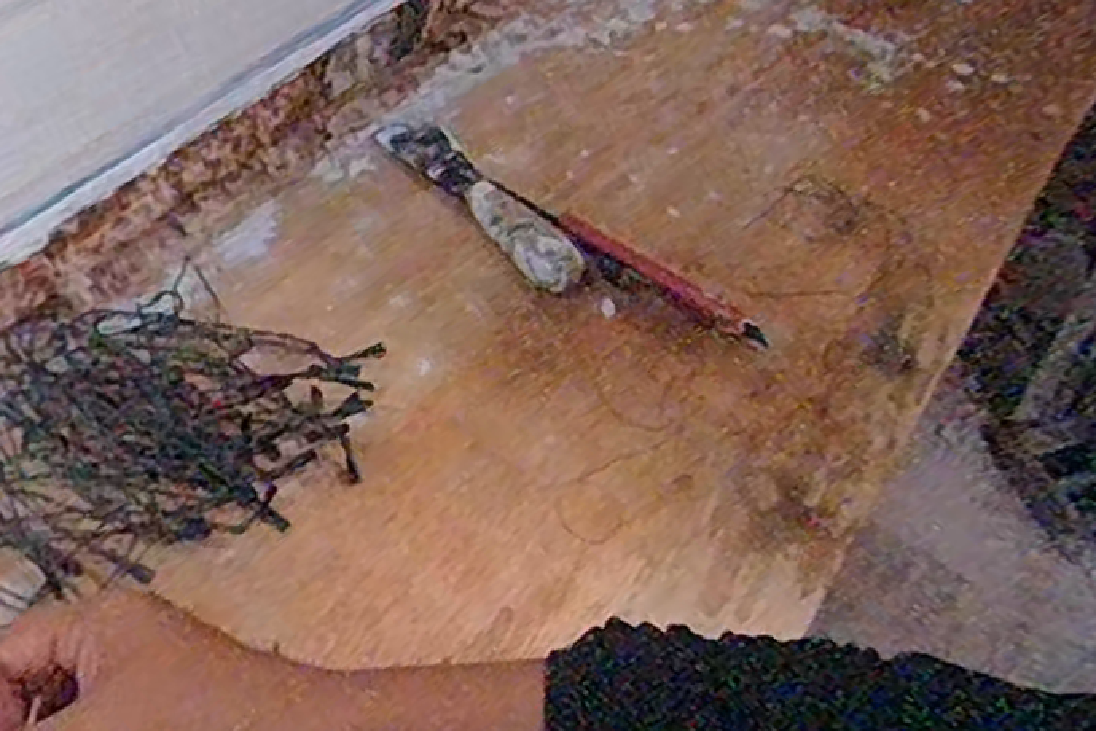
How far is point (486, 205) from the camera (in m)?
0.60
